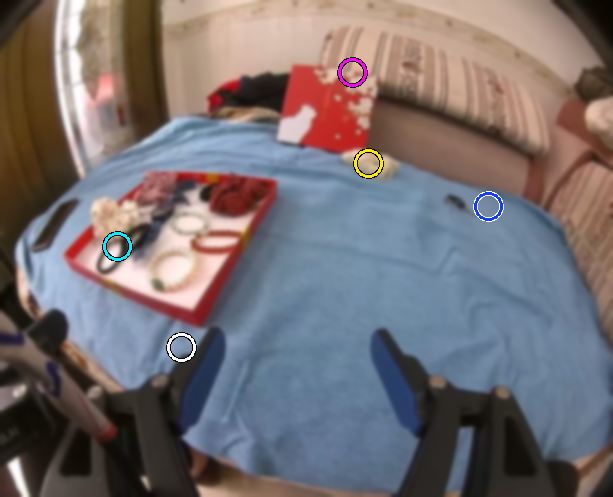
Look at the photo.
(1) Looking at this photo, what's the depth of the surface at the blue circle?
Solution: 47.6 centimetres
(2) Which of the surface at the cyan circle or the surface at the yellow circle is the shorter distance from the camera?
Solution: the surface at the cyan circle
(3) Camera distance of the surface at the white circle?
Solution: 19.5 centimetres
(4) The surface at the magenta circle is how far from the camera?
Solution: 49.3 centimetres
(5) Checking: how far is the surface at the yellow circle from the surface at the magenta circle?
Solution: 26.6 centimetres
